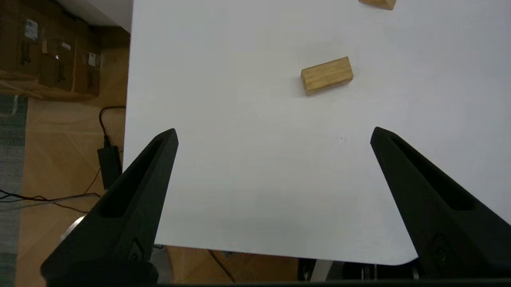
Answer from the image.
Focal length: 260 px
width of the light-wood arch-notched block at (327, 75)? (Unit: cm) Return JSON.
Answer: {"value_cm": 3.2}
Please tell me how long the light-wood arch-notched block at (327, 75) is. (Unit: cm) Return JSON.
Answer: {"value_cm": 6.4}
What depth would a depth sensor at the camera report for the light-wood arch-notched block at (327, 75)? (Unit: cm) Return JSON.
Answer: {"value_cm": 32.6}
